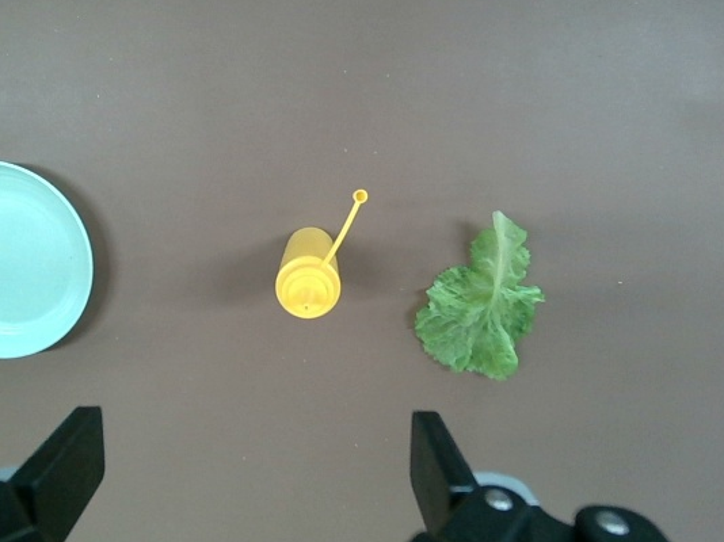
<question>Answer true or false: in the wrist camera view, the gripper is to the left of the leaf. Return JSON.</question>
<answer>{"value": "true"}</answer>
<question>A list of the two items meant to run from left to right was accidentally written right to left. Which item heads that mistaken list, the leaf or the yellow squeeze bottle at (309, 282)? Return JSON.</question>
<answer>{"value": "the leaf"}</answer>
